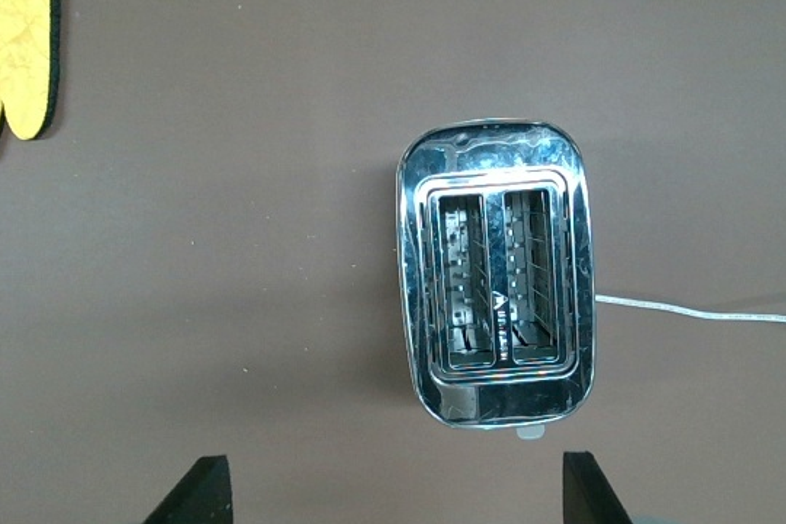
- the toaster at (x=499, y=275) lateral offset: 6.5 cm right.
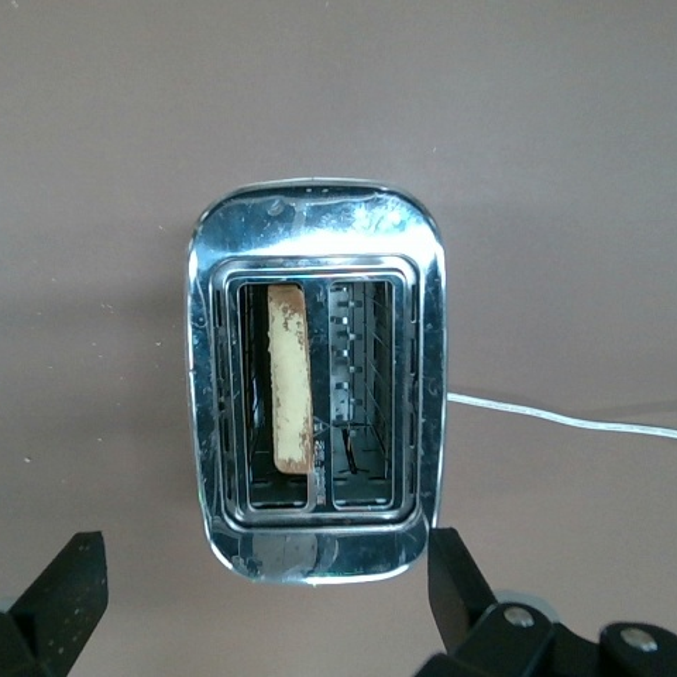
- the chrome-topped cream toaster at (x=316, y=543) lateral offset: 2.0 cm right.
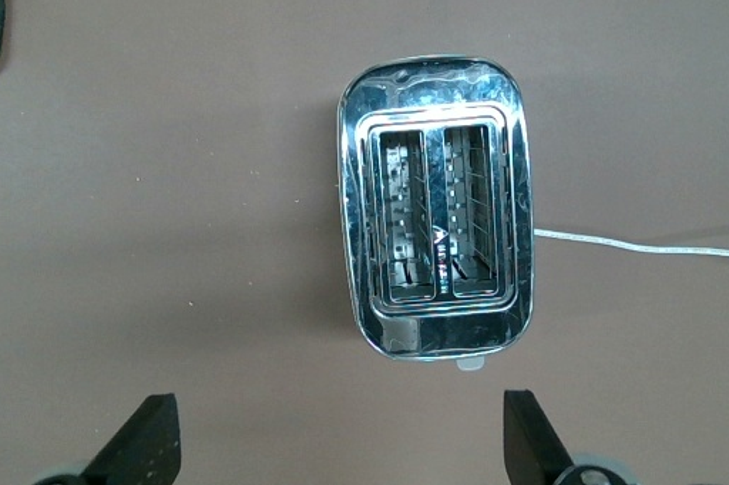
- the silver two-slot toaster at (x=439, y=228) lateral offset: 6.3 cm right.
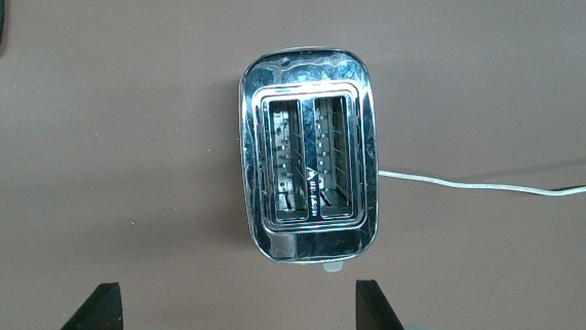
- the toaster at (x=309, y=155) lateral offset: 6.4 cm right.
